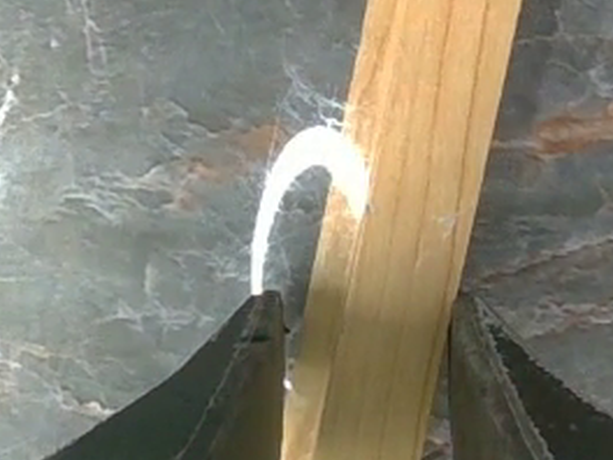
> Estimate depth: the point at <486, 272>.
15.4 centimetres
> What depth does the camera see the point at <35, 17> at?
15.5 centimetres
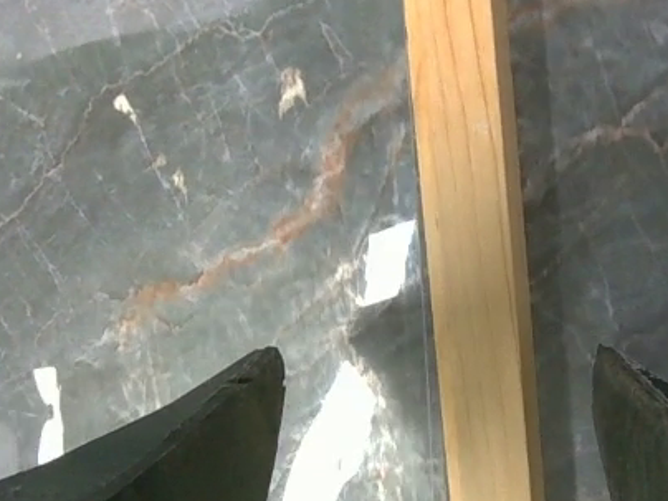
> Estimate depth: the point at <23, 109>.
20.7 centimetres
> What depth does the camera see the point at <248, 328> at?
18.3 centimetres
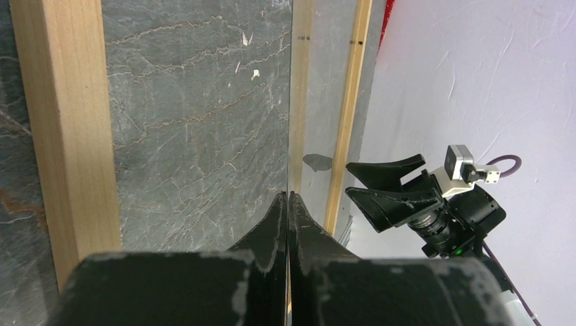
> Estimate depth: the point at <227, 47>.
16.6 centimetres
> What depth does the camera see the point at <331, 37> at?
32.7 centimetres
